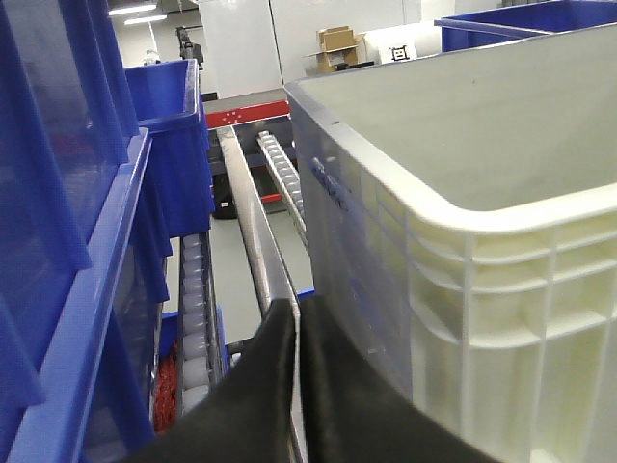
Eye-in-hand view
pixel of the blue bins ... 164,126
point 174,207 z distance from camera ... 64 centimetres
